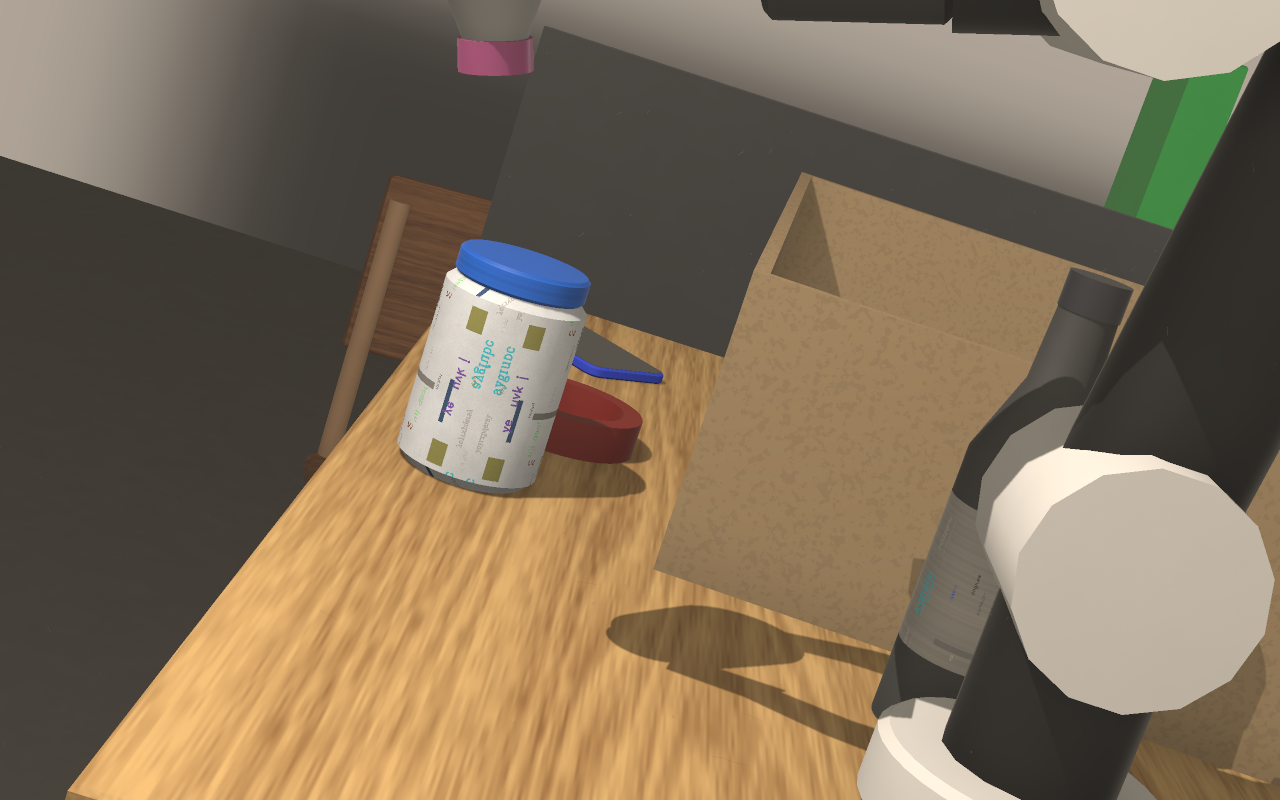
[request] How far from the camera would you say the jar @ 494,367 is, in m? Round it.
[reply] 1.0 metres.
[request] Based on this photo, what's the distance between pixel 1221,473 and the jar @ 494,367, in m? Round it.
[reply] 0.4 metres.
[request] What's the length of the vector from pixel 1171,657 to pixel 376,281, in m? Round it.
[reply] 1.8 metres.
